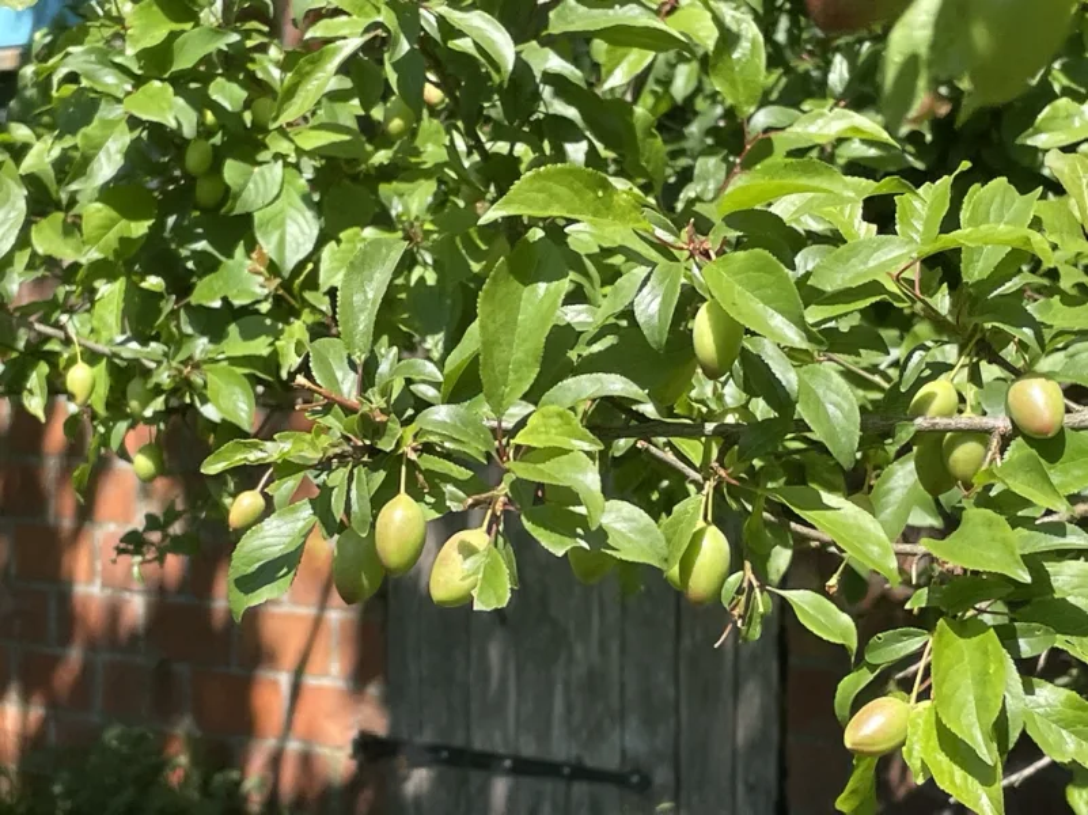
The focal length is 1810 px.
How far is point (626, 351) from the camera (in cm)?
62.7
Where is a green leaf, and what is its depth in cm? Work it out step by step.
Pixel: (518, 318)
Edges: (495, 414), (541, 234)
Apparent span = √((541 - 495)² + (414 - 234)²) = 186 px
Physical span ≈ 6.2 cm
Distance from the camera = focal length × physical span / apparent span = 1810 × 6.2 / 186 = 60.3 cm
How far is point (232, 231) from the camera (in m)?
0.850
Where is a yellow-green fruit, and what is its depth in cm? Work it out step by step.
Pixel: (704, 565)
Edges: (697, 603), (712, 524)
Apparent span = √((712 - 697)² + (603 - 524)²) = 80 px
Physical span ≈ 2.8 cm
Distance from the camera = focal length × physical span / apparent span = 1810 × 2.8 / 80 = 63.4 cm
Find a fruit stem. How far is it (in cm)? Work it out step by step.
Pixel: (921, 671)
Edges: (912, 707), (931, 637)
Apparent span = √((931 - 912)² + (707 - 637)²) = 73 px
Physical span ≈ 2.5 cm
Distance from the camera = focal length × physical span / apparent span = 1810 × 2.5 / 73 = 62.0 cm
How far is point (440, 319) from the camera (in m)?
0.758
